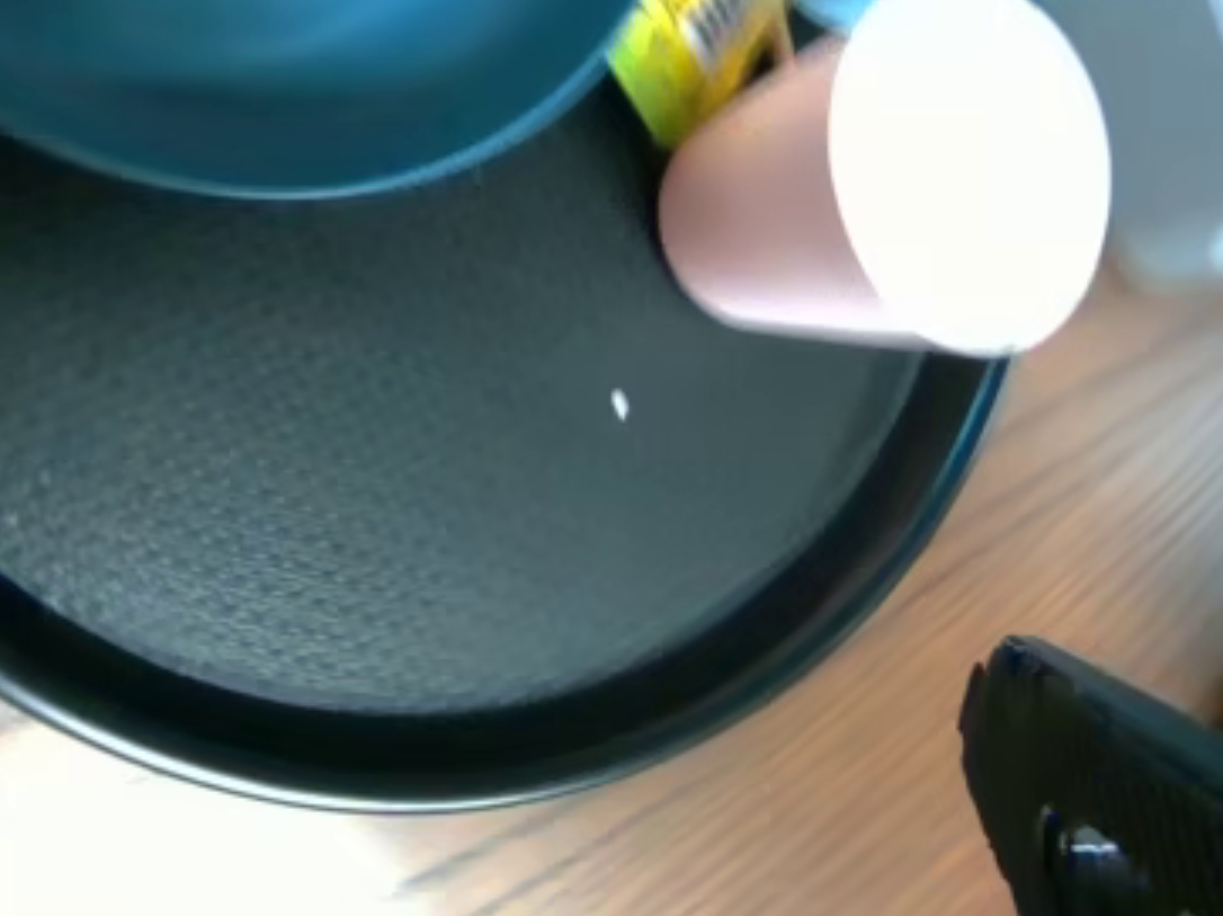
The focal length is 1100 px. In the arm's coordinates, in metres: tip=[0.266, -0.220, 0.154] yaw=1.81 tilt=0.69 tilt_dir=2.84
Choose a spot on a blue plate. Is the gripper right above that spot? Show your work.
Blue plate: at (224, 28)
Going straight down, the gripper lands at: (167, 541)
Error right in the image: about 0.007 m
Error up in the image: about 0.116 m
Image right, in the arm's axes = (cos(yaw), sin(yaw)) = (cos(1.81), sin(1.81)) = (-0.237, 0.972)
Image up, in the arm's axes = (-sin(yaw), cos(yaw)) = (-0.972, -0.237)
Move = error right * image right + error up * image up = 0.007 * (-0.237, 0.972) + 0.116 * (-0.972, -0.237) = (-0.114, -0.021) m
Target = tip + move = (0.266, -0.220) + (-0.114, -0.021) = (0.152, -0.241) m
Length of the move = sqrt((-0.114)^2 + (-0.021)^2) = 0.116 m
Lined up (within 0.02 m)? 0.116 >= 0.02, so no
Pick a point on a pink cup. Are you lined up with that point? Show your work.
Pink cup: at (893, 190)
Going straight down, the gripper lands at: (167, 541)
Error right in the image: about 0.134 m
Error up in the image: about 0.075 m
Image right, in the arm's axes = (cos(yaw), sin(yaw)) = (cos(1.81), sin(1.81)) = (-0.237, 0.972)
Image up, in the arm's axes = (-sin(yaw), cos(yaw)) = (-0.972, -0.237)
Move = error right * image right + error up * image up = 0.134 * (-0.237, 0.972) + 0.075 * (-0.972, -0.237) = (-0.105, 0.112) m
Target = tip + move = (0.266, -0.220) + (-0.105, 0.112) = (0.161, -0.108) m
Length of the move = sqrt((-0.105)^2 + 0.112^2) = 0.154 m
Lined up (within 0.02 m)? 0.154 >= 0.02, so no
